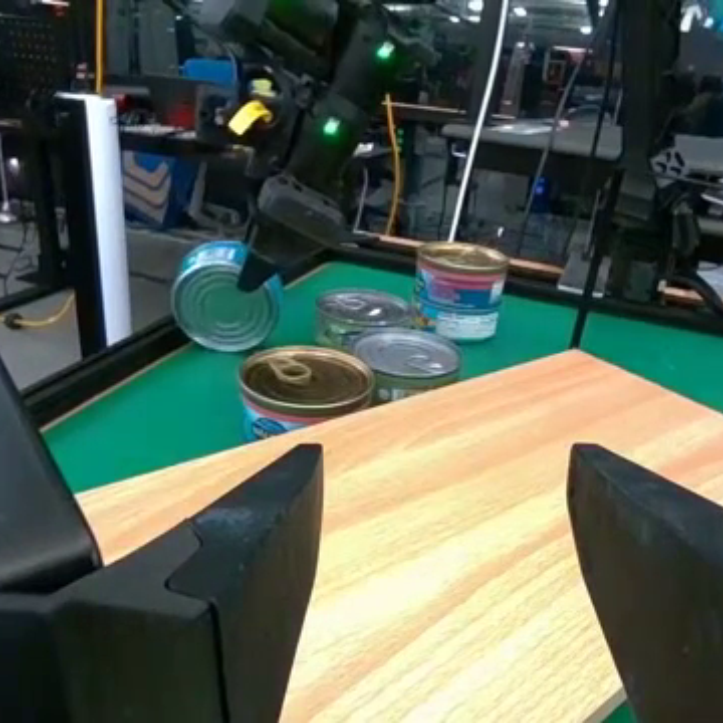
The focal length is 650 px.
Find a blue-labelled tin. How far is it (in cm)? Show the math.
Pixel: (225, 318)
Edge pixels: (182, 259), (266, 337)
Span in pixels = √((266 − 182)² + (337 − 259)²) = 115 px
Actual span ≈ 8.7 cm
Depth = focal length × actual span / span in pixels = 650 × 8.7 / 115 = 49.2 cm
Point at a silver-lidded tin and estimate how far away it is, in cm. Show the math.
Pixel: (356, 310)
Edge pixels: (318, 319), (410, 319)
Span in pixels = 410 − 318 = 92 px
Actual span ≈ 7.8 cm
Depth = focal length × actual span / span in pixels = 650 × 7.8 / 92 = 55.1 cm
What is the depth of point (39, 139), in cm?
204.7
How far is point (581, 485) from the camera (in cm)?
9.9
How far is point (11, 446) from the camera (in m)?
0.081
